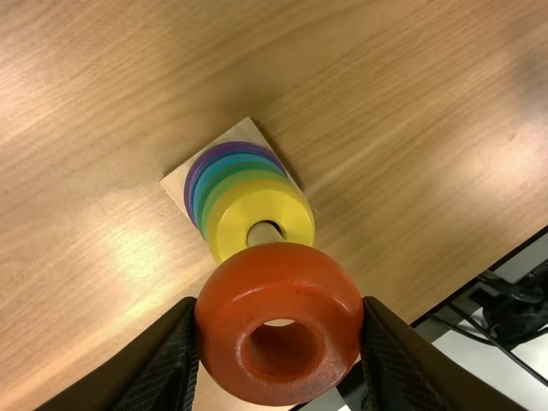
how far away is the surface at x=134, y=160 from the camera in this shot
A. 0.13 metres
B. 0.26 metres
C. 0.50 metres
D. 0.96 metres
B
In terms of depth, which comes first from the camera: the surface at x=518, y=388 or the surface at x=33, y=68?
A. the surface at x=33, y=68
B. the surface at x=518, y=388
A
camera to the surface at x=79, y=303 distance pls
A. 1.45 metres
B. 0.27 metres
C. 0.47 metres
D. 0.83 metres
B
Estimate the distance that separates the surface at x=79, y=303 and the surface at x=518, y=388.
A. 0.32 metres
B. 0.50 metres
B
Estimate how far from the lens the surface at x=149, y=183 is.
A. 0.26 metres
B. 0.18 metres
C. 0.39 metres
D. 0.12 metres
A
Please determine how far apart the surface at x=95, y=177 and the surface at x=134, y=160 are.
A. 0.03 metres
B. 0.06 metres
A
The surface at x=116, y=324 is how far from the camera?
A. 1.03 metres
B. 0.28 metres
C. 1.97 metres
D. 0.54 metres
B
What's the range from the camera to the surface at x=95, y=177?
A. 0.37 metres
B. 0.25 metres
C. 0.54 metres
B
